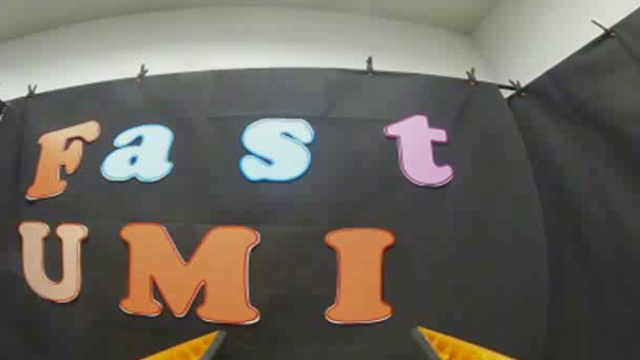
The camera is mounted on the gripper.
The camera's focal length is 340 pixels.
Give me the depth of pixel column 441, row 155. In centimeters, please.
75.9 centimeters.
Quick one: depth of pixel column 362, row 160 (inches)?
28.0 inches.
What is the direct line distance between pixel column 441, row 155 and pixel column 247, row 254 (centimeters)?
51.3 centimeters.
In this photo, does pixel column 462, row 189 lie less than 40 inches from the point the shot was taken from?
Yes.
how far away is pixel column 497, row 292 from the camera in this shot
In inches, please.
26.1 inches.
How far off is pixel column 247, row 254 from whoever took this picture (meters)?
0.624 meters.
